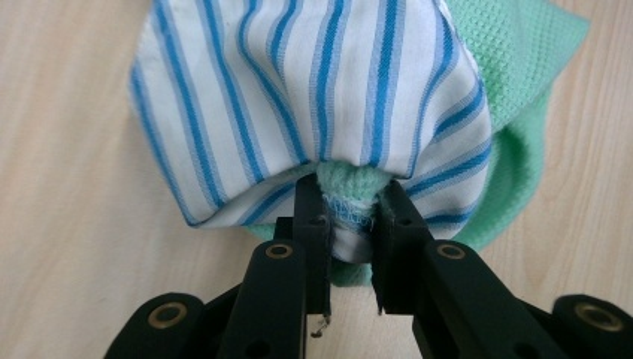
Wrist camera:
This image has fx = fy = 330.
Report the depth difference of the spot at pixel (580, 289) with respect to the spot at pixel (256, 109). Depth difference is 2.0 in.
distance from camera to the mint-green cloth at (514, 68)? Depth: 3.7 in.
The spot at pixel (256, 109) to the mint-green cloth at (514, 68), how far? Straight line: 3.0 in.
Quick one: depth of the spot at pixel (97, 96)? Close to 5.1 in.
